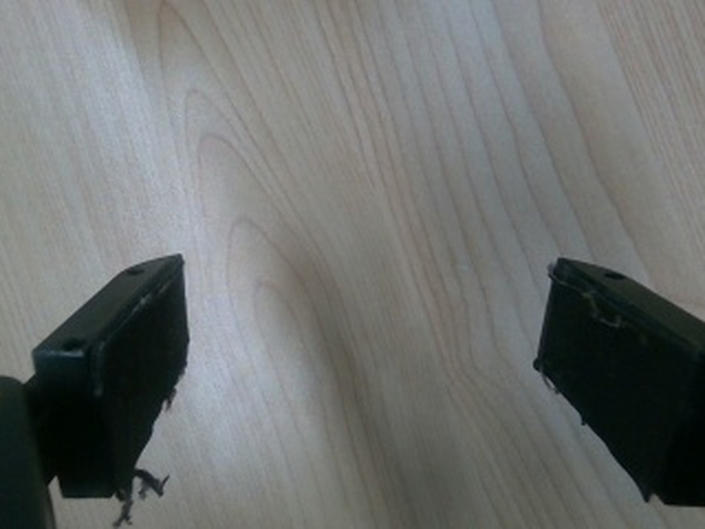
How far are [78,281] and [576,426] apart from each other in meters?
0.165

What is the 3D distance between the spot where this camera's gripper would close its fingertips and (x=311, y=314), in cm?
4.2

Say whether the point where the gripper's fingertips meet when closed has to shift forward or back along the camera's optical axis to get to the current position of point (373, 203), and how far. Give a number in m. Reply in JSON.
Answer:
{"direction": "forward", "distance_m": 0.040}

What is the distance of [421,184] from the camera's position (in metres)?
0.154

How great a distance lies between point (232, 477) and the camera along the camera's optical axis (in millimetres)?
150

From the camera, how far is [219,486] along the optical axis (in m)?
0.150

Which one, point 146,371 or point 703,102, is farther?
point 703,102

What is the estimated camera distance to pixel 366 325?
15.2cm

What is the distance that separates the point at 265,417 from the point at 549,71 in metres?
0.142

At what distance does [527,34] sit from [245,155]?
0.320 ft

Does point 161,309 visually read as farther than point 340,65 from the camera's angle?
No

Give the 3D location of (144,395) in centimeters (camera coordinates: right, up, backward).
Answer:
(-3.4, -2.2, -7.7)

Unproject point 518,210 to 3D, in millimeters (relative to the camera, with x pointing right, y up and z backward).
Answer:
(52, 17, -155)

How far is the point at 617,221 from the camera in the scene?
15.6 centimetres

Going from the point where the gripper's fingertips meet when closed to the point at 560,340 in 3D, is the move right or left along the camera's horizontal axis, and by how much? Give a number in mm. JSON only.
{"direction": "right", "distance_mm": 40}

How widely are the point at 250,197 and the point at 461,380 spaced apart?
0.088 m

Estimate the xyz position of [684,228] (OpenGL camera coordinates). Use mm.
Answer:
(103, 11, -157)

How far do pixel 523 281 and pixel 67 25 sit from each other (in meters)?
0.169

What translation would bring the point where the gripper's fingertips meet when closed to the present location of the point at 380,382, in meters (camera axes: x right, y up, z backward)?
(0.008, -0.031, -0.039)

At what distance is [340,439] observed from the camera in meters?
0.151

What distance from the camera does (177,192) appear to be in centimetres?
15.0

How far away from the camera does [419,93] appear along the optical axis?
0.154 m

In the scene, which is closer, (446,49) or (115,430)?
(115,430)

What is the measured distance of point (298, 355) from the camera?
0.151 metres
